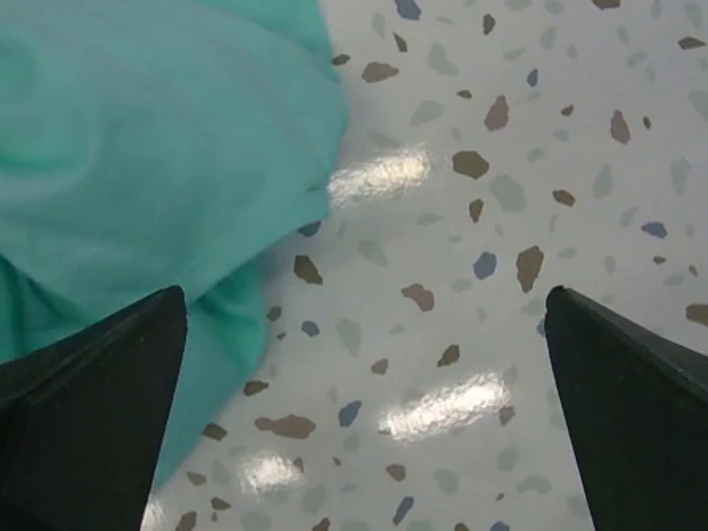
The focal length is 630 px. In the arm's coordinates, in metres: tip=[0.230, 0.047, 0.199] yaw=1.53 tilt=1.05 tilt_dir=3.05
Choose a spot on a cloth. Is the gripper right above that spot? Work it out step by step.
Cloth: pixel (94, 121)
Going straight down, the gripper lands at: (338, 323)
Gap right in the picture ≈ -0.097 m
Gap up in the picture ≈ 0.073 m
Picture right, in the arm's axes = (cos(yaw), sin(yaw)) = (cos(1.53), sin(1.53)) = (0.041, 0.999)
Picture up, in the arm's axes = (-sin(yaw), cos(yaw)) = (-0.999, 0.041)
Move = gap right * picture right + gap up * picture up = -0.097 * (0.041, 0.999) + 0.073 * (-0.999, 0.041) = (-0.077, -0.094) m
Goal = tip + move = (0.230, 0.047) + (-0.077, -0.094) = (0.153, -0.047) m
Distance to move = sqrt((-0.077)^2 + (-0.094)^2) = 0.122 m
Lined up (within 0.02 m)? 0.122 >= 0.02, so no
